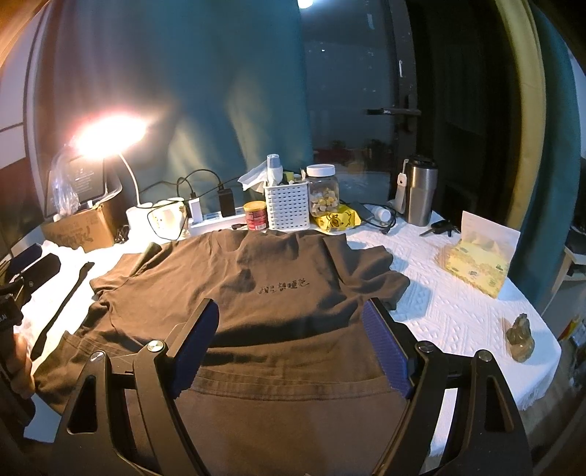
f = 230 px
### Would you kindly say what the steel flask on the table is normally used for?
Keeping drinks hot or cold

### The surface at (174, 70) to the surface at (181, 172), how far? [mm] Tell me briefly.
281 millimeters

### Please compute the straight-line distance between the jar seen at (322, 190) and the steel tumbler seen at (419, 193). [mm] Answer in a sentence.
That's roughly 236 millimeters.

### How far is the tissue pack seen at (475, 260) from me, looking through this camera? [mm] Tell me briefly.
286 millimeters from the camera.

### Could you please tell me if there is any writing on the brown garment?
Yes, there is dark writing on the brown garment.

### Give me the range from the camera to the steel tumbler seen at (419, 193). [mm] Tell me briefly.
Roughly 465 millimeters from the viewpoint.

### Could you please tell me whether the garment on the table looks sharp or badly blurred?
Fairly sharp

